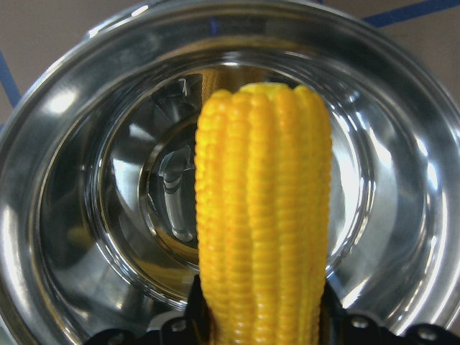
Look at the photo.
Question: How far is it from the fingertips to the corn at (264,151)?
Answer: 8.5 cm

